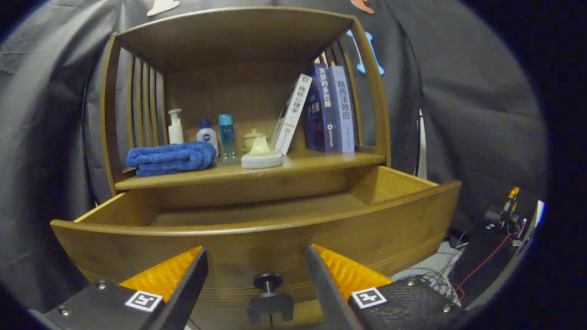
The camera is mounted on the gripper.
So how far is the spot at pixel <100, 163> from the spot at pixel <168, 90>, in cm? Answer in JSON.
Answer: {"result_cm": 47.0}
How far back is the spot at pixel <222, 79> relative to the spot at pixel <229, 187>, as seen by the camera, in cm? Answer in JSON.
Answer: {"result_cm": 16.1}
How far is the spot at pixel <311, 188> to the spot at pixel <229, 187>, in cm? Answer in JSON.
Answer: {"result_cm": 19.8}
